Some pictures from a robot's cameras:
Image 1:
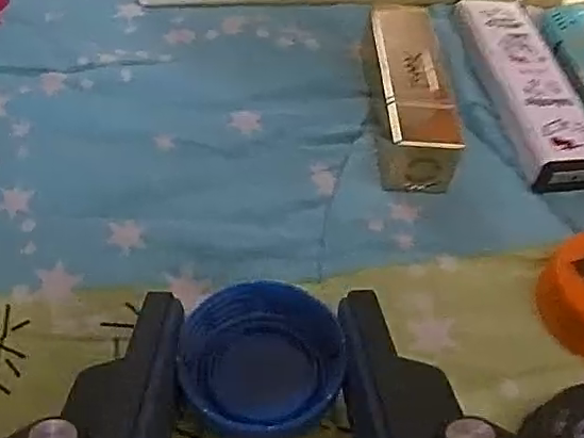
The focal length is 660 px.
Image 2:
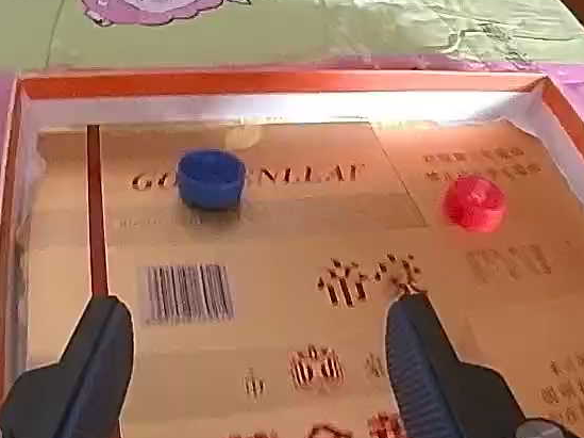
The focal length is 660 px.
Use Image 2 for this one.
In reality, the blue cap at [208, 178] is 3.1 centimeters wide.
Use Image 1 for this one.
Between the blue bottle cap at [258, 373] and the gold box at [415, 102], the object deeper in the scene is the gold box.
